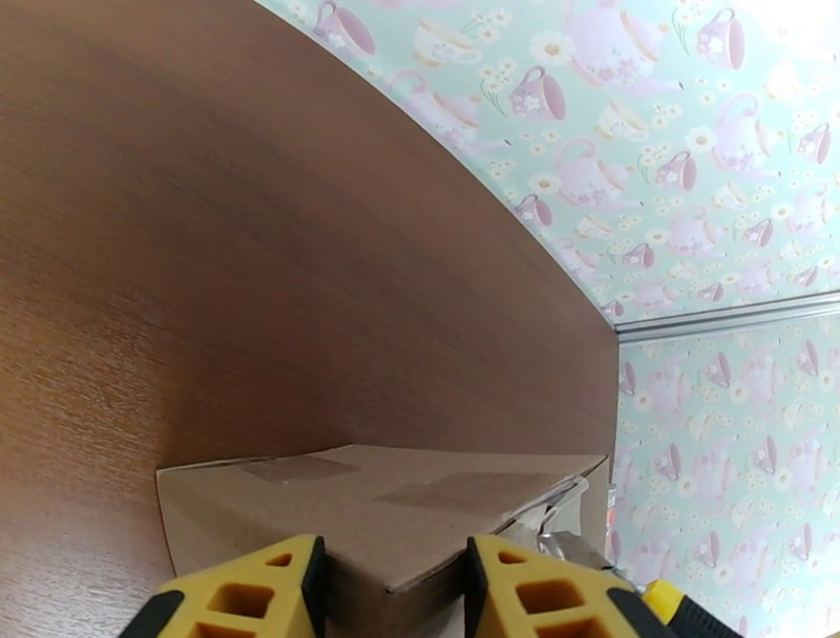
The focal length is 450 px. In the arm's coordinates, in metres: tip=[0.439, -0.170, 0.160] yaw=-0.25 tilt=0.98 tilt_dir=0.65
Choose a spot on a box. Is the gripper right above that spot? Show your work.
Box: pixel (395, 512)
Spot straight below the gripper: (408, 548)
Offset right in the image ≈ 0.019 m, after correcting for the viewing angle (in raw pixels, the point is left of the landing spot)
Offset up in the image ≈ 0.003 m
Image right, in the arm's axes = (cos(yaw), sin(yaw)) = (cos(-0.25), sin(-0.25)) = (0.969, -0.247)
Image up, in the arm's axes = (-sin(yaw), cos(yaw)) = (0.247, 0.969)
Move = offset right · image right + offset up · image up = 0.019 · (0.969, -0.247) + 0.003 · (0.247, 0.969) = (0.019, -0.002) m
Target = tip + move = (0.439, -0.170) + (0.019, -0.002) = (0.458, -0.172) m
Distance to move = √(0.019² + (-0.002)²) = 0.019 m
Lined up (within 0.02 m)? 0.019 < 0.02, so yes
